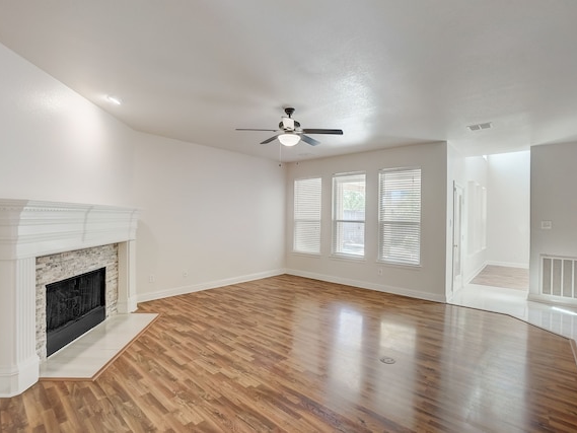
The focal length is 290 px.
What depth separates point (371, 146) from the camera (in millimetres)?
5844

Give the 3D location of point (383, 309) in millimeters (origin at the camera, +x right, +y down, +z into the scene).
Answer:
(1536, 1512, 4825)

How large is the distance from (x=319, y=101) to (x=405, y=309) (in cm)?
352

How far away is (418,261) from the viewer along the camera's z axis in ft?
18.5

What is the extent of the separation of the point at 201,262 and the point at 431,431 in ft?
15.2

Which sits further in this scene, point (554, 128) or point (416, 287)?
point (416, 287)

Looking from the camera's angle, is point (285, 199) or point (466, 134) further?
point (285, 199)

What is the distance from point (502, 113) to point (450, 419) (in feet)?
11.7

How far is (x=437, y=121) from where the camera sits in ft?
13.8

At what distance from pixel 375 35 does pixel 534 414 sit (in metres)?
3.10

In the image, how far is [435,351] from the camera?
335cm

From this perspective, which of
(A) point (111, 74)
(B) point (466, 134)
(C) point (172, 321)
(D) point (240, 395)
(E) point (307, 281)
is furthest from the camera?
(E) point (307, 281)

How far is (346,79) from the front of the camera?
2929 mm

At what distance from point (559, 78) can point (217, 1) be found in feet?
10.5

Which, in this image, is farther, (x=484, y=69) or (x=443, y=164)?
(x=443, y=164)

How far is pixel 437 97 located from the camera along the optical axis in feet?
11.1

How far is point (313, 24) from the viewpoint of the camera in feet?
6.84

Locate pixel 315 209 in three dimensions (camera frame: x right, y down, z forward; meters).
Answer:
(0.66, -0.17, 7.24)

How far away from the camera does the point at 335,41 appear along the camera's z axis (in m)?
2.28

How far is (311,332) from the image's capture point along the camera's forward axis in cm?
383

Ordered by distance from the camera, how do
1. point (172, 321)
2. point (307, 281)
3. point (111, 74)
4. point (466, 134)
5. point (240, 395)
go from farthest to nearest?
point (307, 281) > point (466, 134) > point (172, 321) > point (111, 74) > point (240, 395)

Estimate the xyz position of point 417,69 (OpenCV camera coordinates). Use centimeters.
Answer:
(117, -135, 274)

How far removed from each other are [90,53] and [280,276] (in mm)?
5870
